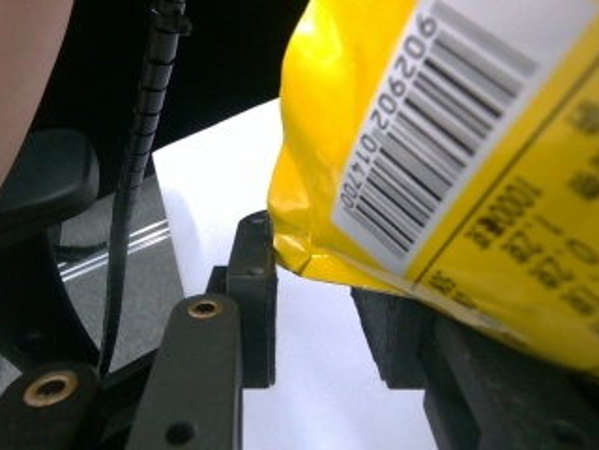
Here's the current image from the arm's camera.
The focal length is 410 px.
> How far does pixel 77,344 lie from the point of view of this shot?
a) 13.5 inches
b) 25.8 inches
a
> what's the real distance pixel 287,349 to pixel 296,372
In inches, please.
0.6 inches
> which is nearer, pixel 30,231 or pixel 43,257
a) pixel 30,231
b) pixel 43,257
a
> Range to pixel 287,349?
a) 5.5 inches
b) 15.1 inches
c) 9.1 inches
c
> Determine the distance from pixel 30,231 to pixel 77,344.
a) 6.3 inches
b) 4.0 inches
a
